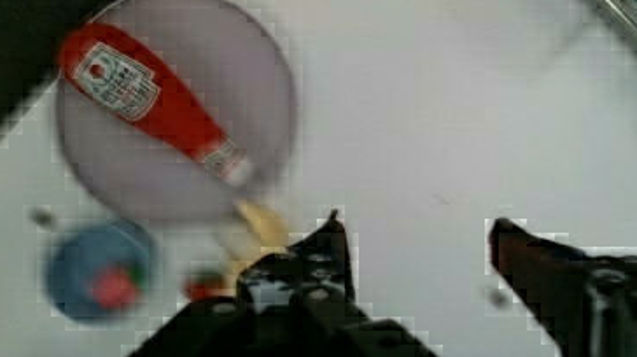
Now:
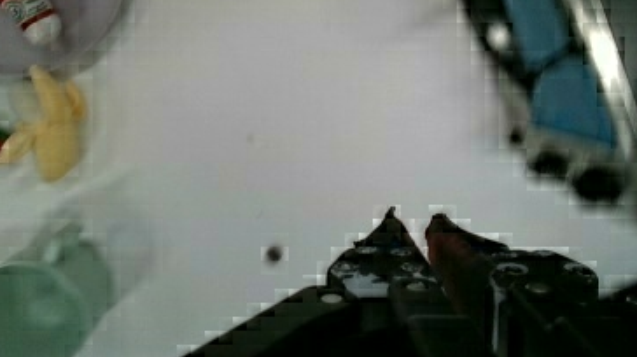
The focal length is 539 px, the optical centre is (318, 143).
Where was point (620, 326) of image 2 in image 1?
on the gripper
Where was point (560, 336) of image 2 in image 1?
on the gripper
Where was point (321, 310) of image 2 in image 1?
on the gripper
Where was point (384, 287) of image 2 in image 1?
on the gripper
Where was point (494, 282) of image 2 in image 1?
on the gripper
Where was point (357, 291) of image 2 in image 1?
on the gripper
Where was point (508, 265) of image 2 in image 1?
on the gripper
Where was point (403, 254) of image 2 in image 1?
on the gripper
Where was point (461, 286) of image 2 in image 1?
on the gripper
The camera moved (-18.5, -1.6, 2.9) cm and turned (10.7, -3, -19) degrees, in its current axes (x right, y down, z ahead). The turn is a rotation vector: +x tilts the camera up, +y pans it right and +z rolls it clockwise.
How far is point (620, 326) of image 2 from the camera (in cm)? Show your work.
In image 1: it moves with the camera, so can't triangulate
Depth ~ 8.5 cm
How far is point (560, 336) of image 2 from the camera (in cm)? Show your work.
In image 1: it moves with the camera, so can't triangulate
Depth ~ 8.4 cm
